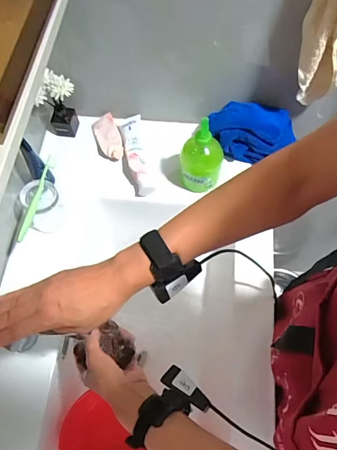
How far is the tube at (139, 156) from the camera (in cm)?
76.6
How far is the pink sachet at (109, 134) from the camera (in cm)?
78.9
